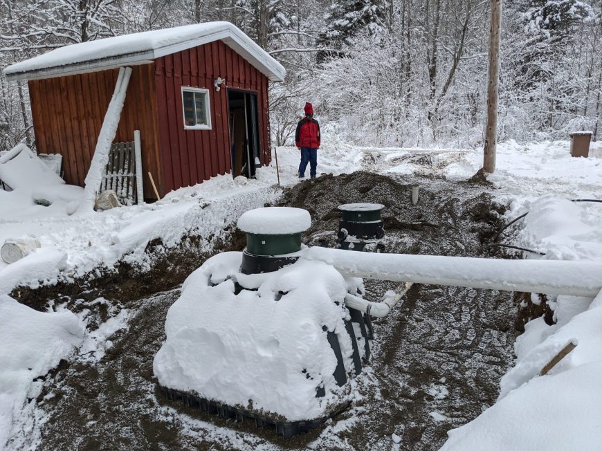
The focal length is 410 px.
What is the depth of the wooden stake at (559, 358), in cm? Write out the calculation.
Edge pixels: (539, 376), (576, 341)
Actual span ≈ 24.8 cm
Span in the image = √((576 - 539)² + (376 - 341)²) = 51 px
Distance = focal length × actual span / span in the image = 410 × 24.8 / 51 = 199.4 cm
